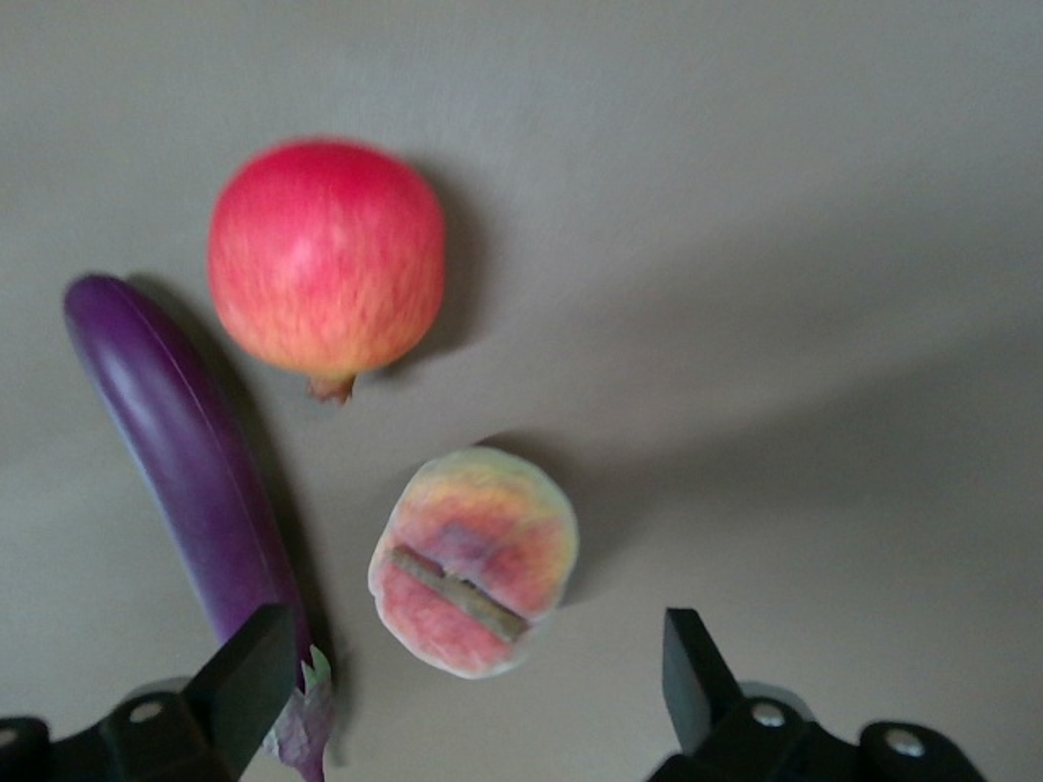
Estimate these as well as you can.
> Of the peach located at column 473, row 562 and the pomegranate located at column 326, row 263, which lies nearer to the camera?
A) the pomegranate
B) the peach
A
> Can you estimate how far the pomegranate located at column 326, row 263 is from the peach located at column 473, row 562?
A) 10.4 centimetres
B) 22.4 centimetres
A
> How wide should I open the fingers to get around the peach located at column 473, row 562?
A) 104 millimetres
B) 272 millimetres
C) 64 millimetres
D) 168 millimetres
C
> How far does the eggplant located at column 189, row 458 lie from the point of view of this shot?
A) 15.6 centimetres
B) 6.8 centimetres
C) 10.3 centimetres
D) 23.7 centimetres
D
